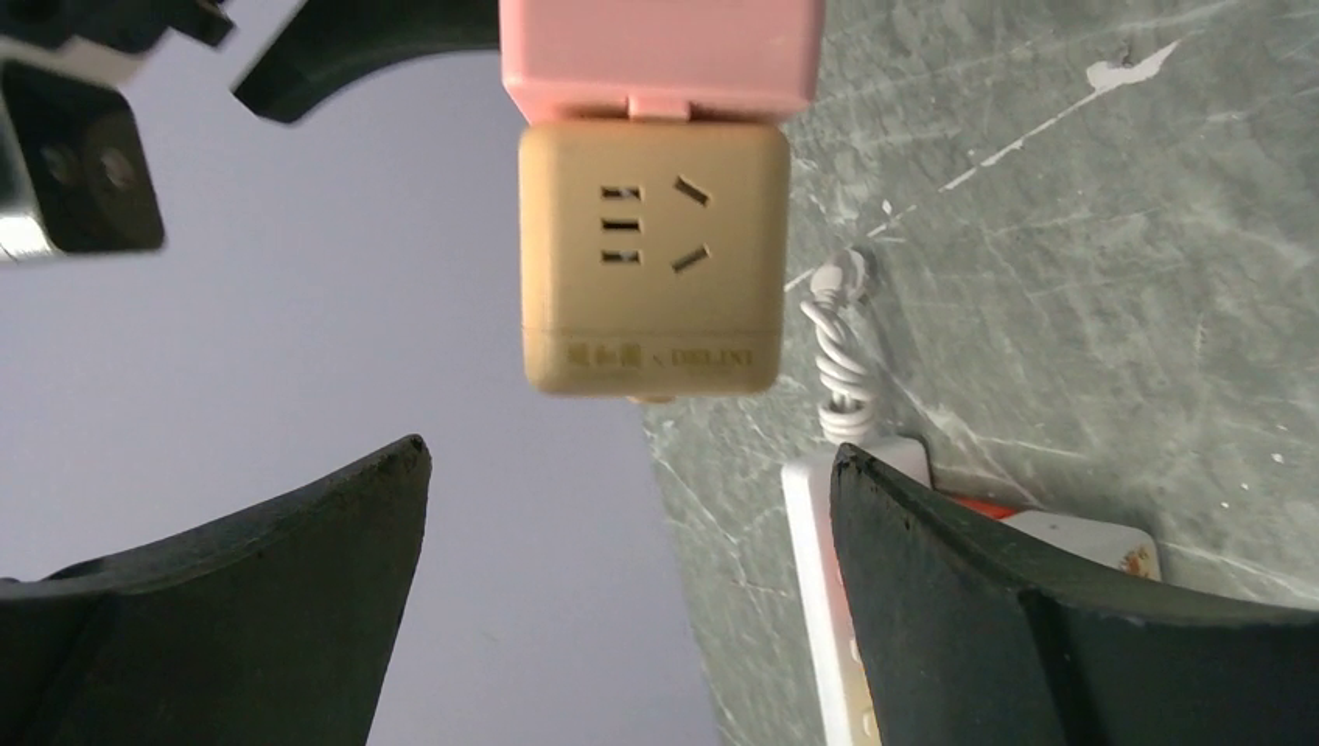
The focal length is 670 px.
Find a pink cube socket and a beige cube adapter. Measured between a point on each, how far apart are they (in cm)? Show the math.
Pink cube socket: pixel (607, 58), depth ≈ 12.0 cm
Beige cube adapter: pixel (652, 195), depth ≈ 13.4 cm
Difference across the image ≈ 2.3 cm
Depth difference = 13.4 - 12.0 = 1.4 cm
Total distance = √(difference across the image² + depth difference²) = √(2.3² + 1.4²) = 2.7 cm
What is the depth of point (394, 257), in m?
0.715
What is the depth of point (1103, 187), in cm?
26.7
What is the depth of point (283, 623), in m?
0.090
